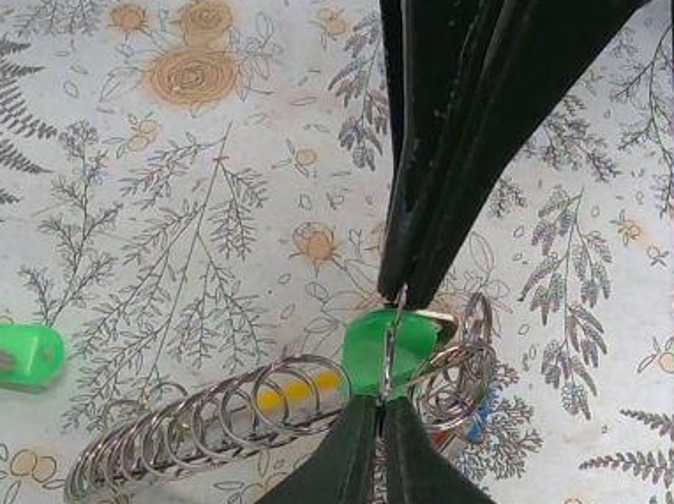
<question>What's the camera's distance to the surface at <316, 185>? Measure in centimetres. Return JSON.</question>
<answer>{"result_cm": 30.6}</answer>
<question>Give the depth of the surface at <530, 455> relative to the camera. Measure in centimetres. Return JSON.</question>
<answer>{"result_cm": 23.5}</answer>
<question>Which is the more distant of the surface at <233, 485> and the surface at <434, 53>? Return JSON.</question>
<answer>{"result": "surface at <233, 485>"}</answer>
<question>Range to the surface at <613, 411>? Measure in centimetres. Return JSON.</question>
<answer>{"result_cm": 24.3}</answer>
